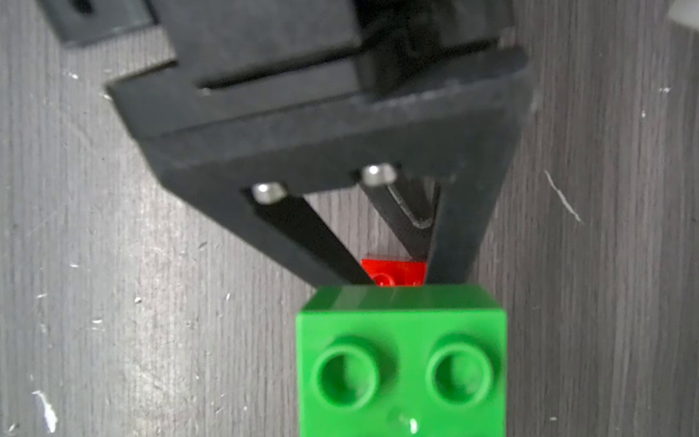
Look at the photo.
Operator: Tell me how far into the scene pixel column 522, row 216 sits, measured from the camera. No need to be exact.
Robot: 0.15m or so.
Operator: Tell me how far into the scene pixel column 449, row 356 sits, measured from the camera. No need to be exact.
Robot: 0.06m or so.
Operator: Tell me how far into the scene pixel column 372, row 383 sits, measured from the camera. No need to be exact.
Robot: 0.06m or so.
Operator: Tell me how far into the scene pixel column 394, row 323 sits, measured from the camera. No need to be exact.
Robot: 0.07m or so.
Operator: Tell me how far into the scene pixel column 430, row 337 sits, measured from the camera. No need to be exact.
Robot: 0.06m or so.
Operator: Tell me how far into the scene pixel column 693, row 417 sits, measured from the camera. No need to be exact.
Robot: 0.14m or so.
